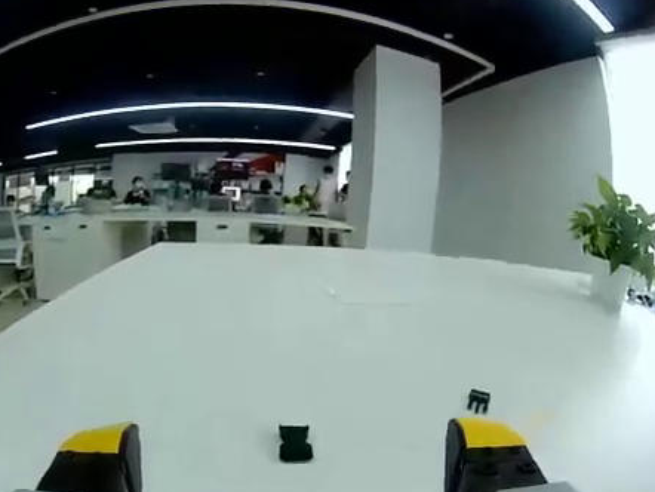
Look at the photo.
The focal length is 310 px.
Checking: how far is the spot at pixel 495,145 from my camera right now? A rough figure will do. Answer in a sentence.
=> In camera coordinates, the spot at pixel 495,145 has a depth of 2.8 m.
Tell me: the white table located at 240,353 or the spot at pixel 297,473, which is nearer the camera? Answer in a sentence.
=> Looking at the white table located at 240,353 and the spot at pixel 297,473, what sits nearer the lens is the spot at pixel 297,473.
